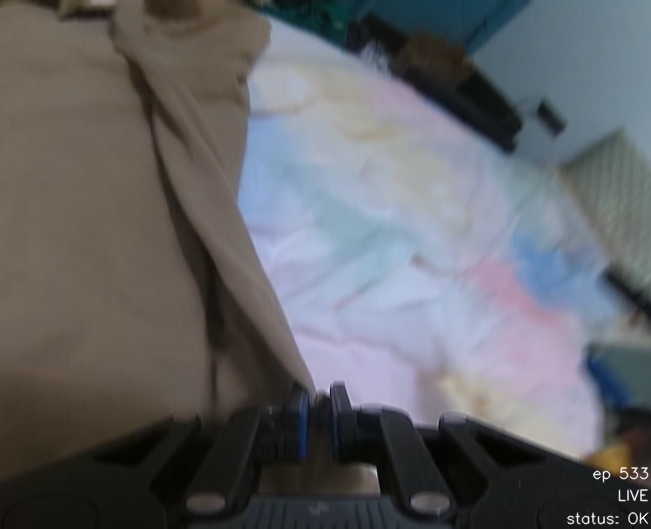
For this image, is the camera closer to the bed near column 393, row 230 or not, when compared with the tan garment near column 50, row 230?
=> No
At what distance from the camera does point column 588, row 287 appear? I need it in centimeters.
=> 73.1
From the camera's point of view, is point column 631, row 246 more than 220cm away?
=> No
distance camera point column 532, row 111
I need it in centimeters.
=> 153.9
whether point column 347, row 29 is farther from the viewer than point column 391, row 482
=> Yes
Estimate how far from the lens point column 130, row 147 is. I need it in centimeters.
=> 25.2
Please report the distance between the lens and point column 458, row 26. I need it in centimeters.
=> 171.6
